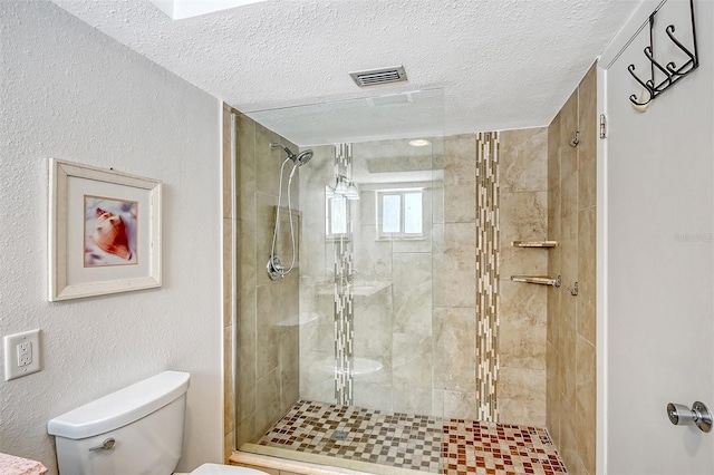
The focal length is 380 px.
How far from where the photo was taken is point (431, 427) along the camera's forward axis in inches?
82.0

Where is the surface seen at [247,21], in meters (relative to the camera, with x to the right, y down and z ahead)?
(-0.40, -0.79, 1.39)

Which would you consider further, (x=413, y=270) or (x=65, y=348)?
(x=413, y=270)

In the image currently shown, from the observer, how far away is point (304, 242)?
2289 millimetres

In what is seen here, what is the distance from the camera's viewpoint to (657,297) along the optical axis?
1.17 m

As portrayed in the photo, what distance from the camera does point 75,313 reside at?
1.33 meters

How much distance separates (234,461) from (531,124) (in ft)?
9.13

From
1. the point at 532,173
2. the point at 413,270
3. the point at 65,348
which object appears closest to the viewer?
the point at 65,348

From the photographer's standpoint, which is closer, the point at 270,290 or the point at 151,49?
the point at 151,49

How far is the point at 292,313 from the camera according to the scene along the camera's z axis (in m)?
2.34

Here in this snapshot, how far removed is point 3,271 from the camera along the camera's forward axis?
1.13 m

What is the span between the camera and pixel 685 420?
0.99 metres

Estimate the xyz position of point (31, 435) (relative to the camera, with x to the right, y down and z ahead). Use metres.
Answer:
(-1.02, 0.62, 1.19)

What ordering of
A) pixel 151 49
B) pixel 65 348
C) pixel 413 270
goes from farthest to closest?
pixel 413 270 → pixel 151 49 → pixel 65 348

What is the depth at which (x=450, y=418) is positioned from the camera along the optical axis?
2.78 meters

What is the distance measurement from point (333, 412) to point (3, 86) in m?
2.03

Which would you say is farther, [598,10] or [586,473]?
[586,473]

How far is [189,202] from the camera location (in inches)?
73.8

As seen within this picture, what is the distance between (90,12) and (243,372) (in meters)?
1.85

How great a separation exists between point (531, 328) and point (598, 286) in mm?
1116

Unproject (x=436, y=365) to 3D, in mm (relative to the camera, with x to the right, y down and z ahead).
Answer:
(473, 758, 2262)

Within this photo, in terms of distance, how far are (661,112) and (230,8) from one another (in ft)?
4.69

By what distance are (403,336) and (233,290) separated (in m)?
1.01
